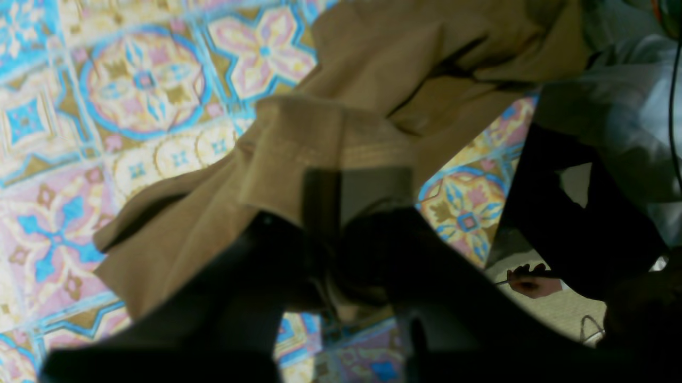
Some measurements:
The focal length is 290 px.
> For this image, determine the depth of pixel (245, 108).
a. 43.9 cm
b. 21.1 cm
b
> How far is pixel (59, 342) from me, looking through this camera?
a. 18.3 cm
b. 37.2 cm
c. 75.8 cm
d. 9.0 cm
a
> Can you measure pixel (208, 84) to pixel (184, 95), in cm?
1.8 cm
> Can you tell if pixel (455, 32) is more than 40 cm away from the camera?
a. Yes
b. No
b
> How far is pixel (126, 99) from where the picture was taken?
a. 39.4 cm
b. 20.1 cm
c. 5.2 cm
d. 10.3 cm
b
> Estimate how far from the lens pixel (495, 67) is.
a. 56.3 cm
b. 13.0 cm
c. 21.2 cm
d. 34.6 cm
c
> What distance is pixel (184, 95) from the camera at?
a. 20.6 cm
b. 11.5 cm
a
